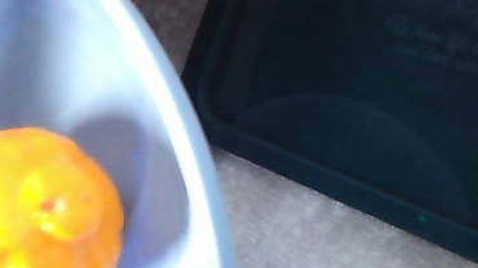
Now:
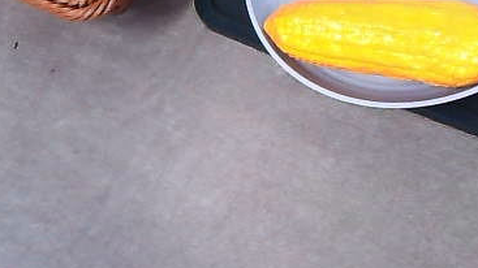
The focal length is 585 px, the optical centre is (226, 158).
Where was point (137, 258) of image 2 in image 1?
out of view
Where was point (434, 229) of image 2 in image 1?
out of view
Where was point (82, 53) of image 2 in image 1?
hidden
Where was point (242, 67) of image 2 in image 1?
[257, 202]
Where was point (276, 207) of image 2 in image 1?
out of view
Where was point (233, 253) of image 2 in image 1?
out of view
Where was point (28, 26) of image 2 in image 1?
out of view
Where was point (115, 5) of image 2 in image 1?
hidden
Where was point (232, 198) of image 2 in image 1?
out of view
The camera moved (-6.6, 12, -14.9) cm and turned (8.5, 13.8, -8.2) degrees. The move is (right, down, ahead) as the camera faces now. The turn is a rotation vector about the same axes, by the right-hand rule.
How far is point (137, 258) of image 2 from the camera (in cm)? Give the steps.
Same point in image 1: out of view, so can't triangulate
Estimated depth: about 38.7 cm
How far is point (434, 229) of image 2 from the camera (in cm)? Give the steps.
Same point in image 1: out of view, so can't triangulate
Estimated depth: about 34.2 cm
